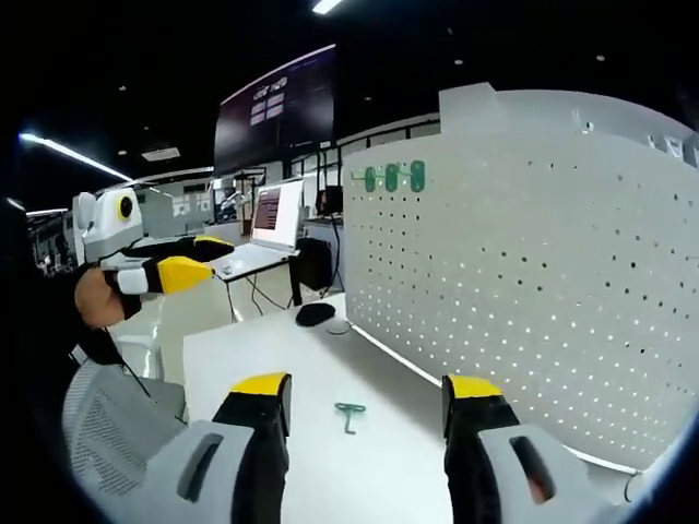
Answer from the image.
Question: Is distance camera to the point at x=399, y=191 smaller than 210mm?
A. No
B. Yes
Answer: A

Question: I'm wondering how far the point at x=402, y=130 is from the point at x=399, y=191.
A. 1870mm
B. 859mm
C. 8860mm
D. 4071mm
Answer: D

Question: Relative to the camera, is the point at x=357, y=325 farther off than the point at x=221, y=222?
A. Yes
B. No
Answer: B

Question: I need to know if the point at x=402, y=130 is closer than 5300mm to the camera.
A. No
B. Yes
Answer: B

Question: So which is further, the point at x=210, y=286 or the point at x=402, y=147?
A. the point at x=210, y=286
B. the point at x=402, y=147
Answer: A

